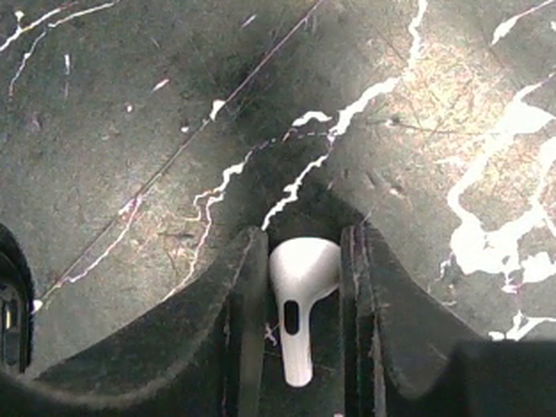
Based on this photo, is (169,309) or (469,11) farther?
(469,11)

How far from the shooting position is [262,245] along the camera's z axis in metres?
0.134

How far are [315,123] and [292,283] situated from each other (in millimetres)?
34

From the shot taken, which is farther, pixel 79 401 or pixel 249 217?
pixel 249 217

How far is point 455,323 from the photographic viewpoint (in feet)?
0.294

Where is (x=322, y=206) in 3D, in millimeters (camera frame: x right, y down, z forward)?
(10, -1, 153)

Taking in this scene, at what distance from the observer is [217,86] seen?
0.148 meters

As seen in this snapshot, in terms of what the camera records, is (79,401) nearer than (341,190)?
Yes

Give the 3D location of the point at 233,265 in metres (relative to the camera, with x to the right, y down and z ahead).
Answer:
(-0.007, 0.009, 0.117)

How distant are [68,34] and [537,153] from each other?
10.3 centimetres

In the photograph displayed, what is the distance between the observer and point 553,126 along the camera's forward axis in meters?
0.146

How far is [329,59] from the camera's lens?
146 millimetres

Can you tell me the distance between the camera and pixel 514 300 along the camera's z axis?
15.5cm

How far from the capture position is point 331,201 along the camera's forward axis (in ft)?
0.499

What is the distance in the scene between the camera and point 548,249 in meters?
0.152

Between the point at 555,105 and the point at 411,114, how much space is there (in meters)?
0.031

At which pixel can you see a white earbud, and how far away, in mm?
[297, 323], 149 mm

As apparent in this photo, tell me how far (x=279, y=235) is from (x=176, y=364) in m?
0.081
